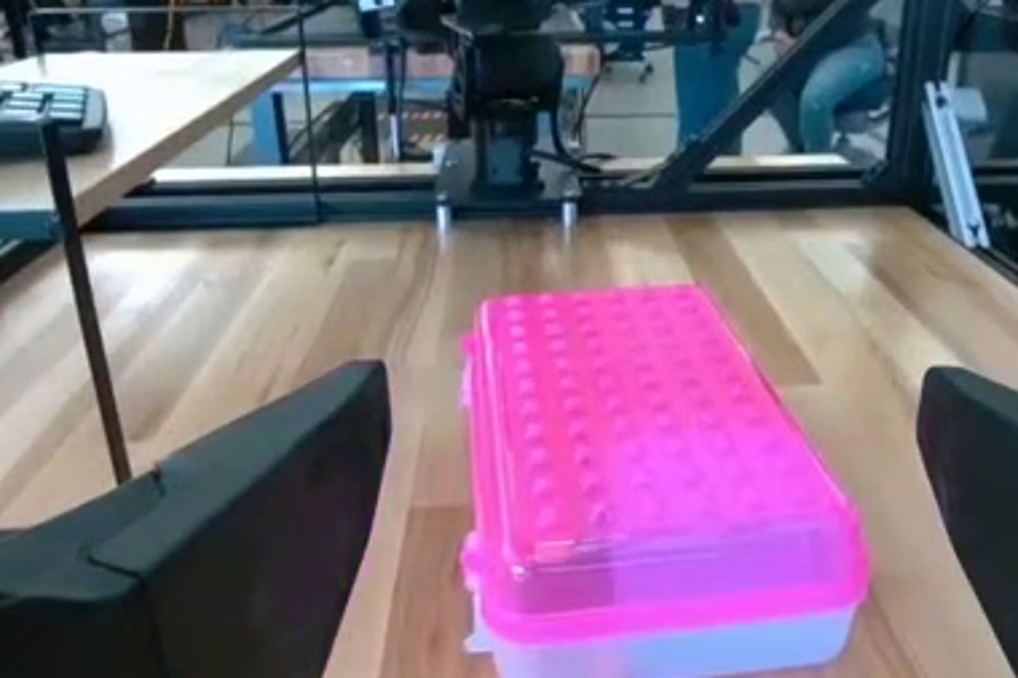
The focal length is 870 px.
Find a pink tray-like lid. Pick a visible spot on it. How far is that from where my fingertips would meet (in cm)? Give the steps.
Where the fingertips would meet: pixel (676, 409), depth ≈ 11.0 cm
Pink tray-like lid: pixel (663, 507), depth ≈ 28.0 cm
Ahead = object depth − fingertip depth = 28.0 − 11.0 = 17.0 cm
Right of the fingertips ≈ 1.2 cm
Down from the fingertips ≈ 6.1 cm
Distance = √(ahead² + right² + down²) = √(17.0² + 1.2² + 6.1²) = 18.1 cm
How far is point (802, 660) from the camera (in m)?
0.291
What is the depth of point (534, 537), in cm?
26.7
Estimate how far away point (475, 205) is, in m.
0.727
